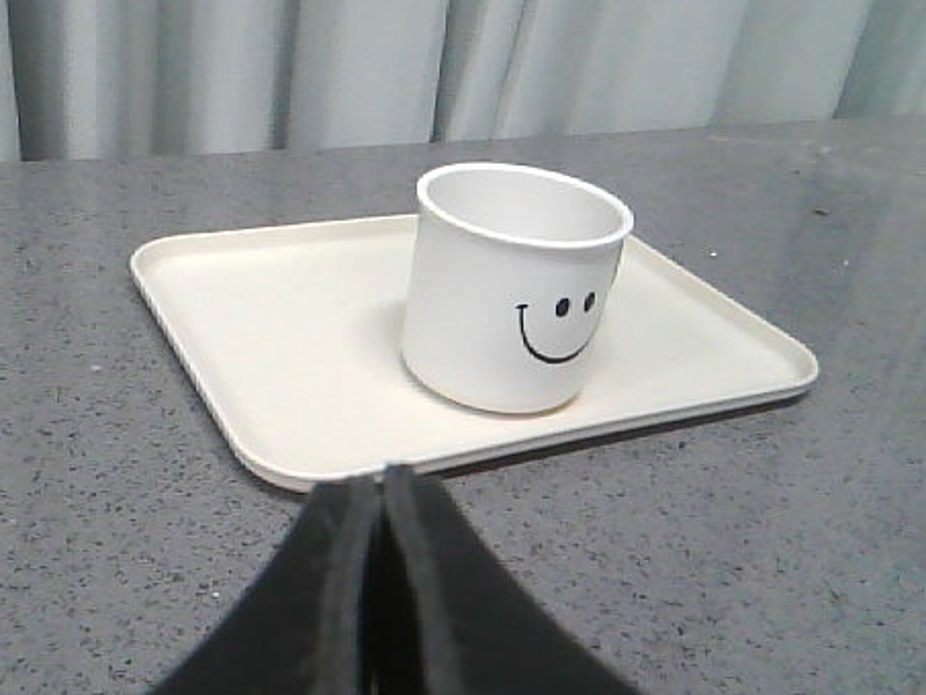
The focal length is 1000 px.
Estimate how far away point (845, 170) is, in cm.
83.0
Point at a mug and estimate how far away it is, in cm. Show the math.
Location: (516, 287)
Edge pixels: (409, 279), (606, 300)
Apparent span = sqrt((606 - 409)^2 + (300 - 279)^2) = 198 px
Actual span: about 8.4 cm
Depth = focal length * actual span / apparent span = 1000 * 8.4 / 198 = 42.4 cm
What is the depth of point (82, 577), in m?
0.330
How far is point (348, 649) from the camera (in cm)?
8.4
